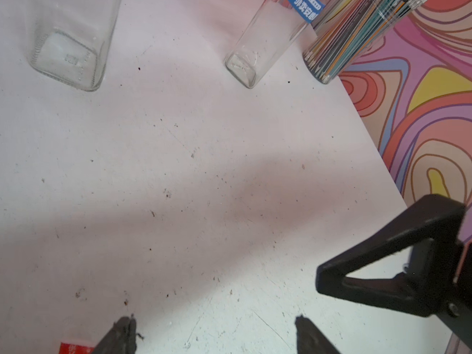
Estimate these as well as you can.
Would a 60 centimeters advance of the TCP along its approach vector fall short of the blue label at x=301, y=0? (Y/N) N
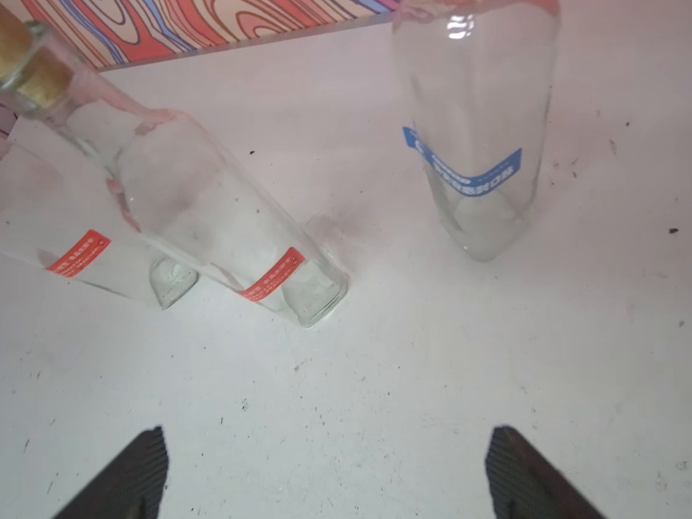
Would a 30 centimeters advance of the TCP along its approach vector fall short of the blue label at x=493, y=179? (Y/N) N
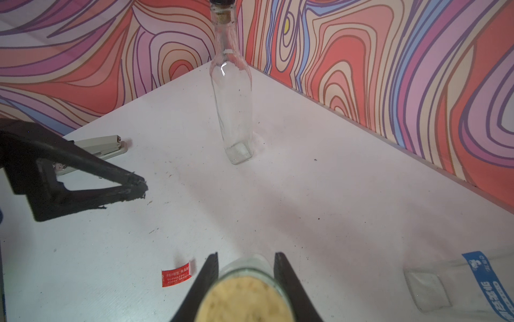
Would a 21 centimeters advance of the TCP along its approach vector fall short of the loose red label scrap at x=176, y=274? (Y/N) N
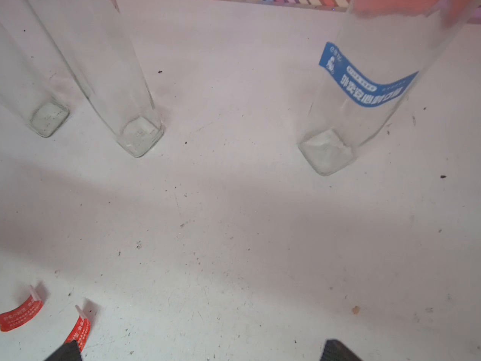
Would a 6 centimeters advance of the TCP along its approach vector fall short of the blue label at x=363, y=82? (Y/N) Y
